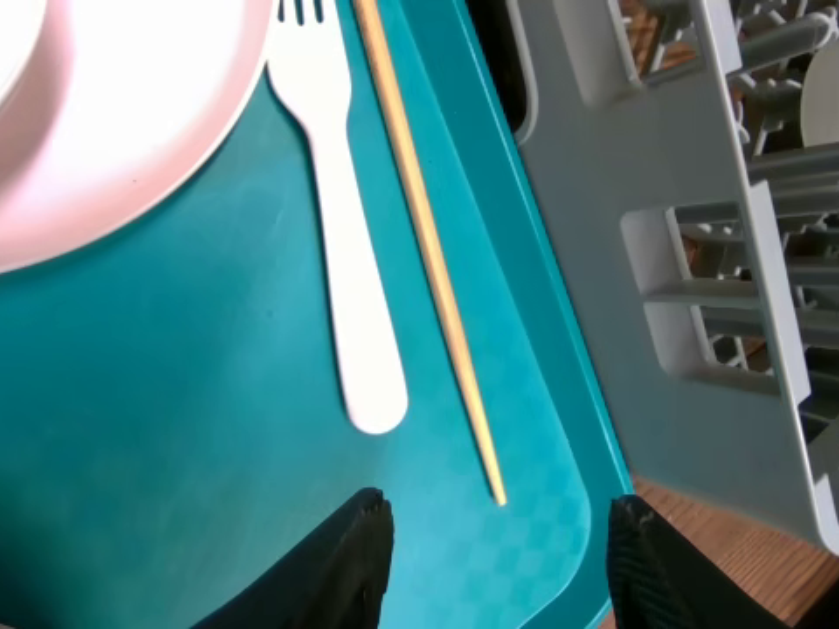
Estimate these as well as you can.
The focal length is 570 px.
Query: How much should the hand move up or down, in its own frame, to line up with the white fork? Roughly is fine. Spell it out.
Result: up by seven centimetres
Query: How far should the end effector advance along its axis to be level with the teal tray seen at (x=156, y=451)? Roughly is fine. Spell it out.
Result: seven centimetres
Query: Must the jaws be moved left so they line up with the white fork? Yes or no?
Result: yes
